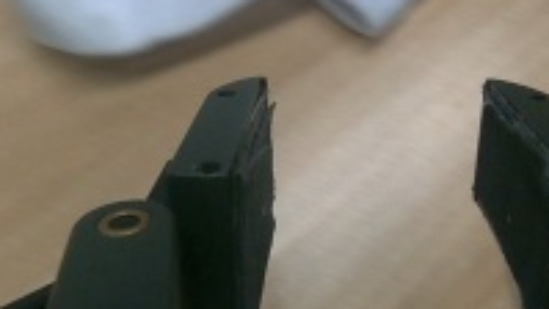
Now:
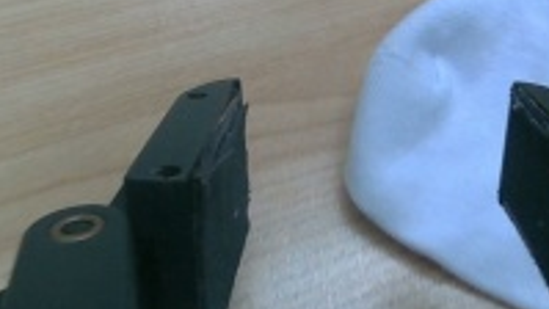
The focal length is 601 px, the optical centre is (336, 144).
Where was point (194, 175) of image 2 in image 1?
on the gripper
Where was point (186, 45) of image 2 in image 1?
out of view
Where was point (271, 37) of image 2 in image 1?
out of view
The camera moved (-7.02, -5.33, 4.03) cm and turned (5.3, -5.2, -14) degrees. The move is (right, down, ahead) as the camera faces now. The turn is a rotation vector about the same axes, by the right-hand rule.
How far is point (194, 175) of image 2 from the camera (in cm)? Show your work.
In image 1: it moves with the camera, so can't triangulate
Depth by eye ≈ 7.7 cm
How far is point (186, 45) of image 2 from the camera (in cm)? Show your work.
In image 1: out of view, so can't triangulate
Depth by eye ≈ 15.4 cm
